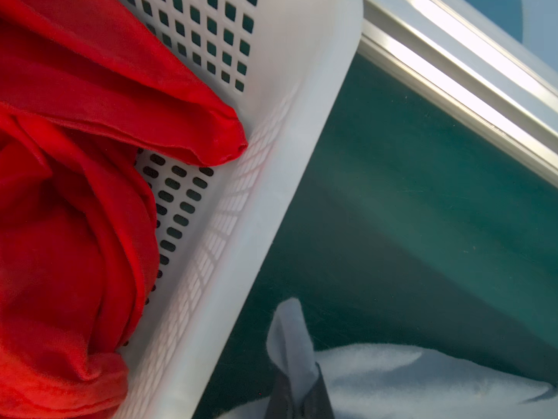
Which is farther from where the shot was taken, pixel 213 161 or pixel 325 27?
pixel 213 161

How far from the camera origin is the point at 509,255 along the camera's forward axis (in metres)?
0.225

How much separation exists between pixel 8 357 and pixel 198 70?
0.166 metres

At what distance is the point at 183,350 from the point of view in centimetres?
9.1

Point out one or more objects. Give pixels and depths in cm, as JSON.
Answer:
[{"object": "red t-shirt", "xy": [29, 216], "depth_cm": 11.7}, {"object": "white perforated basket", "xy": [248, 236], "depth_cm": 9.6}]

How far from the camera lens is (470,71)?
5.32 inches

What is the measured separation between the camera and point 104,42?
14.4 centimetres

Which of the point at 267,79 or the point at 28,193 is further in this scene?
the point at 267,79

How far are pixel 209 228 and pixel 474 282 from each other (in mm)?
231

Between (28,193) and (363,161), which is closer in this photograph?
(28,193)

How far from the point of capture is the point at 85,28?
5.53 inches

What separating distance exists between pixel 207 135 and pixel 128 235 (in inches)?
3.03

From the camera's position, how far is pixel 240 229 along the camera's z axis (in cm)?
9.7

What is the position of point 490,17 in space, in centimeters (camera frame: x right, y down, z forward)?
(12.9, -10.9, 15.2)

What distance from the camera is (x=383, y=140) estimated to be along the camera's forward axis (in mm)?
217

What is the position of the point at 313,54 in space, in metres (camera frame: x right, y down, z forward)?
(0.015, -0.062, 0.113)

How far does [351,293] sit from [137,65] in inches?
7.94

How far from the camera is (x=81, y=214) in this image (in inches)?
5.64
